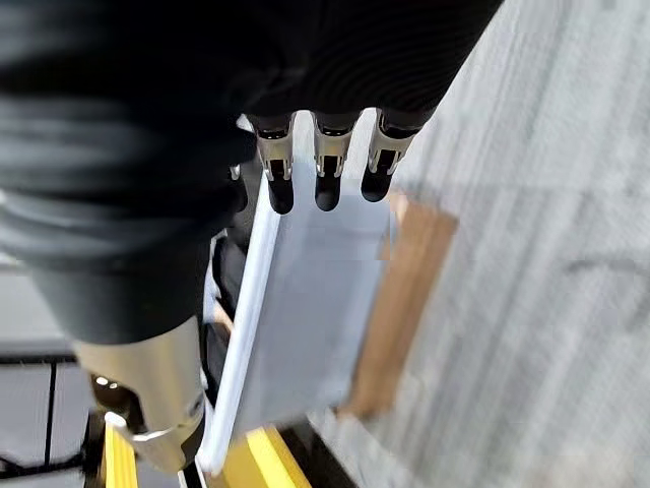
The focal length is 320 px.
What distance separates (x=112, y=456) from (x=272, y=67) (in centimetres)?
77.1

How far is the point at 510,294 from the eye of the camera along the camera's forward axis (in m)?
0.534

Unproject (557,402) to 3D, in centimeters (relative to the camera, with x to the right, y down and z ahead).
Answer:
(36.2, 20.6, 46.7)

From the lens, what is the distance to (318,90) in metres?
0.077

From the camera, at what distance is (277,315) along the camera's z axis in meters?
0.465

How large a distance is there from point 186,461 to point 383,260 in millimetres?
525

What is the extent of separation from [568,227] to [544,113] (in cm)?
19.4

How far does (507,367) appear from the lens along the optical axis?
0.527m

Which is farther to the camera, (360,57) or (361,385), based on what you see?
(361,385)

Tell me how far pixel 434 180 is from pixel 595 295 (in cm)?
34.5

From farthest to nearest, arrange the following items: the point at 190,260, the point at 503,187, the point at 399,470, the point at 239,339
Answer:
the point at 399,470, the point at 503,187, the point at 239,339, the point at 190,260

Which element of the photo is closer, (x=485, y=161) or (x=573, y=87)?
(x=573, y=87)

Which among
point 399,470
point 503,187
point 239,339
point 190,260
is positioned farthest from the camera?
point 399,470

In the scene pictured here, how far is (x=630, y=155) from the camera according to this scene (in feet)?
1.396

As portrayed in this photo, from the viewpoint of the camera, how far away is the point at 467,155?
620mm

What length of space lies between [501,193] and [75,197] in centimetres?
64.1

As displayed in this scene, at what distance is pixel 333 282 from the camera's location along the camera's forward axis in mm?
520

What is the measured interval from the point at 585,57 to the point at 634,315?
38.7cm

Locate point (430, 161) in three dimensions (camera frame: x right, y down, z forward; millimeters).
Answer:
(259, -216, 687)

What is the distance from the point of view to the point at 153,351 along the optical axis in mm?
66

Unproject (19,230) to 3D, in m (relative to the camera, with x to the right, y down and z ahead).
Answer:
(-0.046, -0.005, 0.050)

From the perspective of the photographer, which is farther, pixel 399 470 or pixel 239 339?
pixel 399 470

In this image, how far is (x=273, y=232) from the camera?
0.412 meters
